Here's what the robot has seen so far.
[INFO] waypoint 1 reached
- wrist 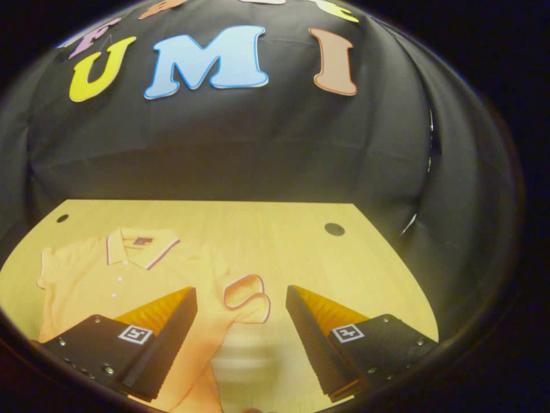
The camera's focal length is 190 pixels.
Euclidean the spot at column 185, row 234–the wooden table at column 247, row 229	5.5 in
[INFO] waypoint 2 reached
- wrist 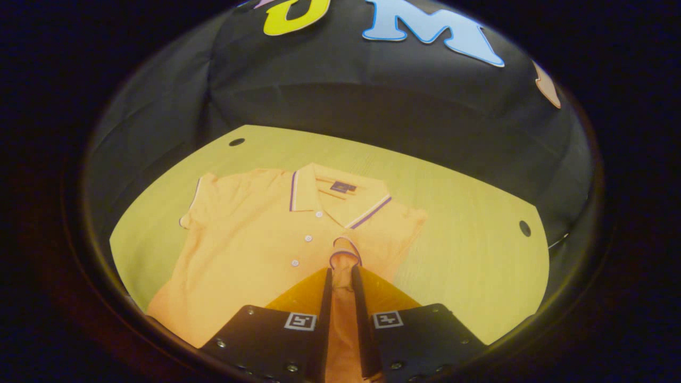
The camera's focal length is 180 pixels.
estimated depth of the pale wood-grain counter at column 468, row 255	7.6 in
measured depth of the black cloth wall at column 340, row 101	15.8 in
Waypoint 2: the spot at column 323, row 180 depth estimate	12.0 in
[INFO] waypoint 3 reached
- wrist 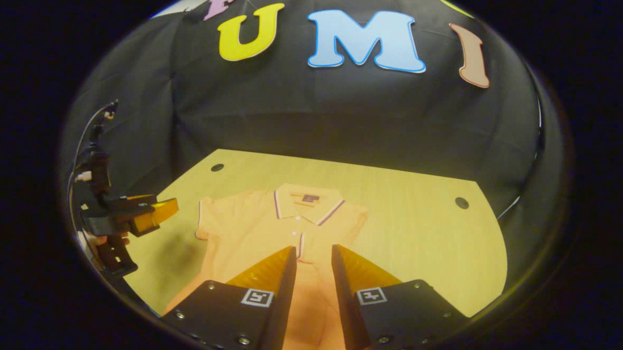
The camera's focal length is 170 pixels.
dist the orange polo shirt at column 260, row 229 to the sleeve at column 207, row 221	5.6 in
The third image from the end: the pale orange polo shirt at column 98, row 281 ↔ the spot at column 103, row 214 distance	12.2 in
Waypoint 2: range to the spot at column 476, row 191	12.5 in
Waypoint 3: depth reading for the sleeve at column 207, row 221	13.2 in
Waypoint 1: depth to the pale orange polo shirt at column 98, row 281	7.0 in
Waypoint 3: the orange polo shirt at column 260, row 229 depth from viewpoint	12.9 in
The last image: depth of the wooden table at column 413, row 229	12.4 in
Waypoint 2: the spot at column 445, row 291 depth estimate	6.1 in
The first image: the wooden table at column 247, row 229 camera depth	16.2 in
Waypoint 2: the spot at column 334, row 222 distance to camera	9.2 in
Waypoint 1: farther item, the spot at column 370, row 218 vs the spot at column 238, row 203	the spot at column 370, row 218
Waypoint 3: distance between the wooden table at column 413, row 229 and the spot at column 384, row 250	3.9 in
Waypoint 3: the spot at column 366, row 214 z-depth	14.4 in
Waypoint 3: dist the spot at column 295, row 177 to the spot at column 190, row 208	13.4 in
